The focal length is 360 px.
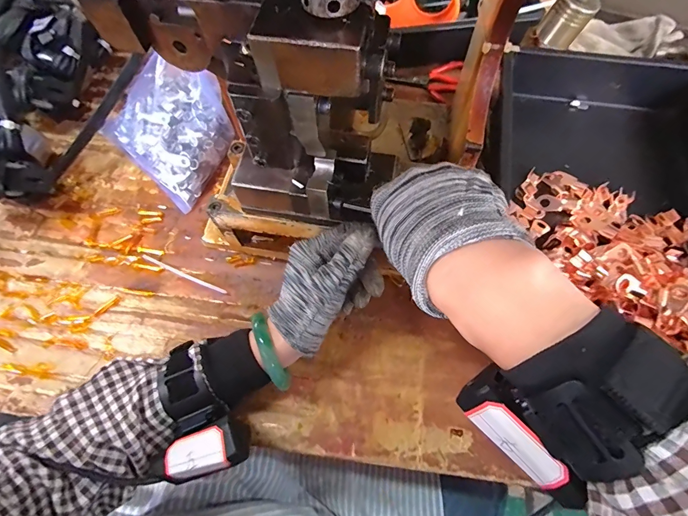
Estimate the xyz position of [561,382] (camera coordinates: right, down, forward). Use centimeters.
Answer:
(8.5, 4.8, 14.0)

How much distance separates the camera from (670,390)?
0.126 m

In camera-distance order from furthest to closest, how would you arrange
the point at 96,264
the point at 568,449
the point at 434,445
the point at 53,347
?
the point at 96,264, the point at 53,347, the point at 434,445, the point at 568,449

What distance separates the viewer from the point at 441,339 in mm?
356

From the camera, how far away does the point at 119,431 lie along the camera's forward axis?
0.266 metres

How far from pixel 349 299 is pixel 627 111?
0.457m

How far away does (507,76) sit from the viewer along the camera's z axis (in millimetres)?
420

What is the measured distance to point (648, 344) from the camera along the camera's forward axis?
137mm

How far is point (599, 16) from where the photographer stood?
53.4 cm

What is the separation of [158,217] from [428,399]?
0.359 meters

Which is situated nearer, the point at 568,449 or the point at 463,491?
the point at 568,449

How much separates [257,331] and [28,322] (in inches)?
10.71

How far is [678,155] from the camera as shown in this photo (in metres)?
0.449

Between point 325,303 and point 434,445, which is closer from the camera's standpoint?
point 325,303

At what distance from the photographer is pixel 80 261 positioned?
0.406 m

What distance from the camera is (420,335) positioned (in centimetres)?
35.9

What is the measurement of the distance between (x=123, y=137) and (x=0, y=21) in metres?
0.249

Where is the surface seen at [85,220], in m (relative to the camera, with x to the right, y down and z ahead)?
(-0.306, -0.044, 0.426)

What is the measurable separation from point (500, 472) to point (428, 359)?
10.8 cm

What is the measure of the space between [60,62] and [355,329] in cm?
50.9

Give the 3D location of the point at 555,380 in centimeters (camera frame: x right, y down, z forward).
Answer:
(8.4, 4.8, 14.2)

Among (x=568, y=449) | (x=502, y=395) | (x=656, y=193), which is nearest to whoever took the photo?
(x=568, y=449)
